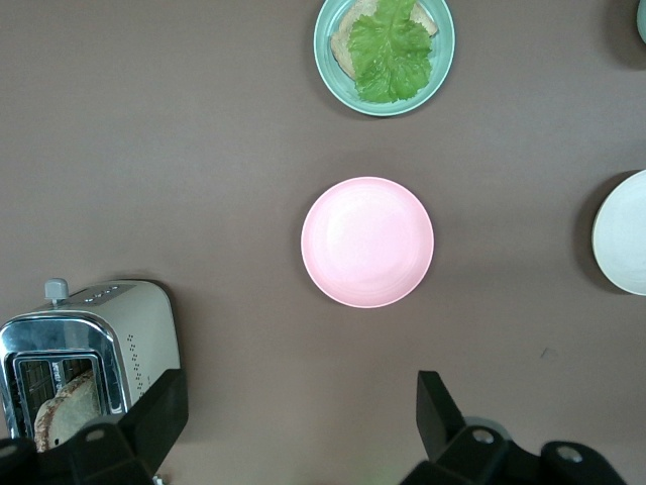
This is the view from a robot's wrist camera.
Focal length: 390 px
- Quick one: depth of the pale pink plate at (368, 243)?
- Approx. 0.616 meters
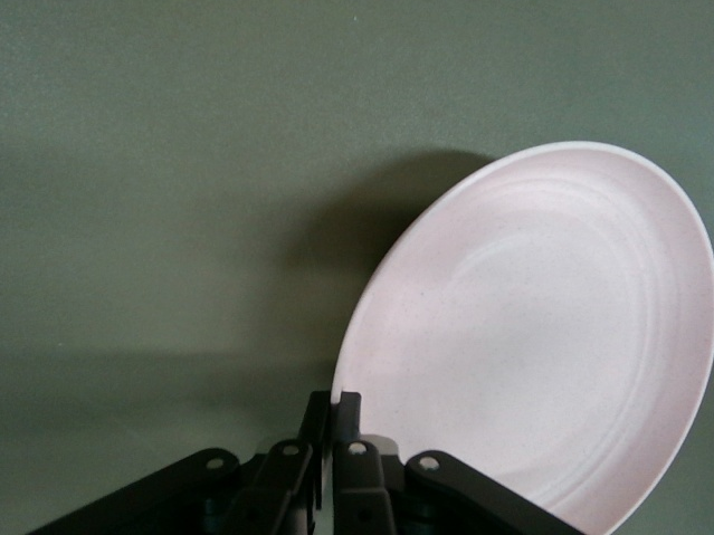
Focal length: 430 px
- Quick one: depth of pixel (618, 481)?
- Approx. 0.203 meters
